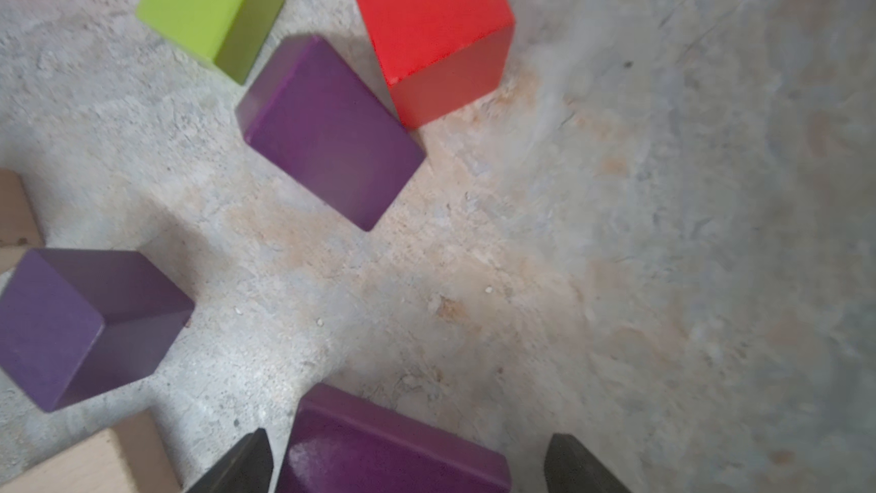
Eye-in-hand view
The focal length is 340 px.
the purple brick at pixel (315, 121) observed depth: 0.084 m
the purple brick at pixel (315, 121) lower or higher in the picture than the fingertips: Higher
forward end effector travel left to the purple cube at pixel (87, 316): 0.007 m
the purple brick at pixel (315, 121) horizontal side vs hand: Left
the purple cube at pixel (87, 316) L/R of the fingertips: Left
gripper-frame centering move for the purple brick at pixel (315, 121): 0.024 m to the left; 0.076 m up
